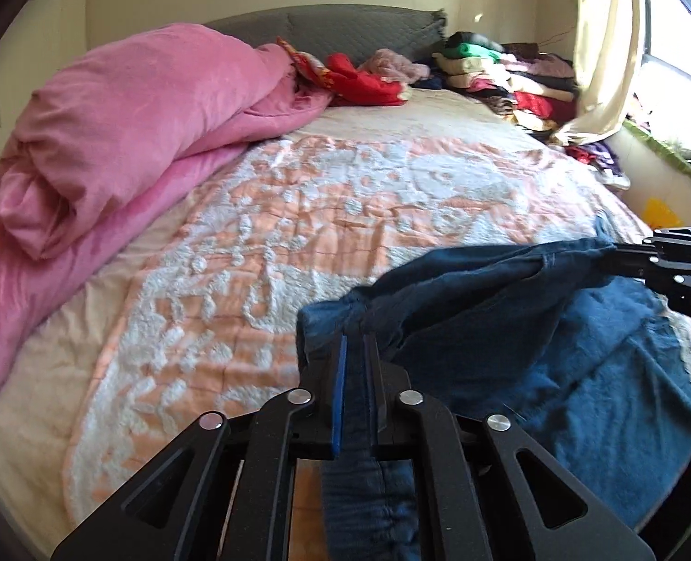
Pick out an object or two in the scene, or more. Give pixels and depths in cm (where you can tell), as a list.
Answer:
- rolled pink duvet [124, 143]
- red garment [363, 81]: 76.2 cm
- curtain [602, 51]

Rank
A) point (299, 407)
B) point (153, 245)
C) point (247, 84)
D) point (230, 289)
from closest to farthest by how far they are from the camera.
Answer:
point (299, 407)
point (230, 289)
point (153, 245)
point (247, 84)

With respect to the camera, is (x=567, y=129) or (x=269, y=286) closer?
(x=269, y=286)

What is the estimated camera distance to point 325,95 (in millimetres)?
795

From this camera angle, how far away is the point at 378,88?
79.2 centimetres

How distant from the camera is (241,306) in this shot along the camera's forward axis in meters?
0.24

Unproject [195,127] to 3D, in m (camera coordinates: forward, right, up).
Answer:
(0.291, -0.197, 0.197)

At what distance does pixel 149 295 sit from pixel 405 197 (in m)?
0.33

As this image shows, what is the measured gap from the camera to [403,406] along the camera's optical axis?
0.240 ft

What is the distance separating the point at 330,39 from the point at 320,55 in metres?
0.14

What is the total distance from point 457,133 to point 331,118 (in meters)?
0.36

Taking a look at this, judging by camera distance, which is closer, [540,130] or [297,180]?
[297,180]

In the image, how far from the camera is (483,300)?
139 millimetres

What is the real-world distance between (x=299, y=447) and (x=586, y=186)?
746 mm

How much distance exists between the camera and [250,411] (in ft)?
0.57

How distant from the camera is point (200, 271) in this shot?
0.863 ft

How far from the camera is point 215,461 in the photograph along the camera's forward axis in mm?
52

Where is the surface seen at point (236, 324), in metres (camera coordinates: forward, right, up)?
(0.226, -0.092, -0.037)
